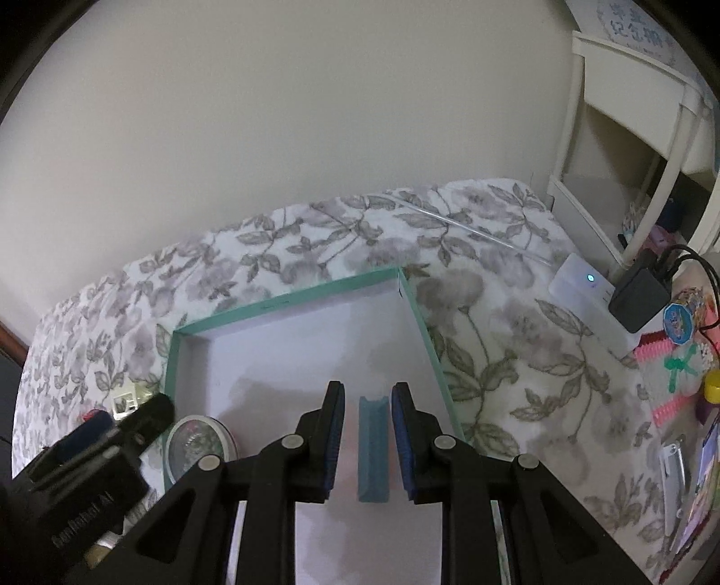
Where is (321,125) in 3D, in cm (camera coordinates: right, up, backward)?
(-5.4, 24.3, -28.8)

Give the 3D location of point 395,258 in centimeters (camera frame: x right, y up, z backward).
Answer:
(3.2, 6.0, -28.0)

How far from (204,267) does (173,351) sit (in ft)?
0.452

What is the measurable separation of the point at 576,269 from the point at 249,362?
32.6cm

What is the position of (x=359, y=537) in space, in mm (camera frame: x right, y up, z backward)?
(-4, -154, -149)

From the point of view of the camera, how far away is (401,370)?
0.215 meters

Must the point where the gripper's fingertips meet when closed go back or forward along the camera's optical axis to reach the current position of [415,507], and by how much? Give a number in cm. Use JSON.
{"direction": "forward", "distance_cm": 2.7}

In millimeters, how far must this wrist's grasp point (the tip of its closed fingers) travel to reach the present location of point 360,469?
54

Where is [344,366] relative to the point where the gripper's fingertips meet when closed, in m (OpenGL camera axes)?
(-0.018, -0.004, -0.092)

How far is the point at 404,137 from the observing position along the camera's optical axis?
311mm

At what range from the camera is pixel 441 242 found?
286mm

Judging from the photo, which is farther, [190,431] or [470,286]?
[470,286]

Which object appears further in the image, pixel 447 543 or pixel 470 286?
pixel 470 286

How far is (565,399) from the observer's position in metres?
0.180

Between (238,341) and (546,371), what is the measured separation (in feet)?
0.923

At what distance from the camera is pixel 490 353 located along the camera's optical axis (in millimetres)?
214

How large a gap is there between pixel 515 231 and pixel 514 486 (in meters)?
0.308

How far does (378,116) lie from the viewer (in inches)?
11.20

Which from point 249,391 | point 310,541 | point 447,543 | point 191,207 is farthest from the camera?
point 191,207

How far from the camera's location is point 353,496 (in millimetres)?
166

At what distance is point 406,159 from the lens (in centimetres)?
33.6

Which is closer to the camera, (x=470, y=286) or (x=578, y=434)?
(x=578, y=434)

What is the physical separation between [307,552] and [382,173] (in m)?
0.430

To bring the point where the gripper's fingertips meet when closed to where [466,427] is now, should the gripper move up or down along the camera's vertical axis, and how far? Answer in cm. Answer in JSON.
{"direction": "down", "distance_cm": 4.6}

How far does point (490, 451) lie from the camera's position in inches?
6.78

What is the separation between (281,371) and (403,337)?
10.7 cm

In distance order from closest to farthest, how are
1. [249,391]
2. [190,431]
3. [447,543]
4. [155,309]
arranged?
[447,543] < [190,431] < [249,391] < [155,309]
